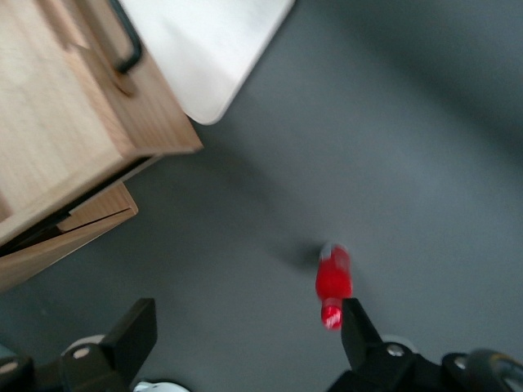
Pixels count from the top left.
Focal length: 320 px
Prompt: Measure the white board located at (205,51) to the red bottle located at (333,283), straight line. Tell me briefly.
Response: Approximately 421 mm.

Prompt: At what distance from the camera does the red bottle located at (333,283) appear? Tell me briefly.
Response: 425 mm.

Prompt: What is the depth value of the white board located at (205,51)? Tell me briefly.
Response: It's about 523 mm away.

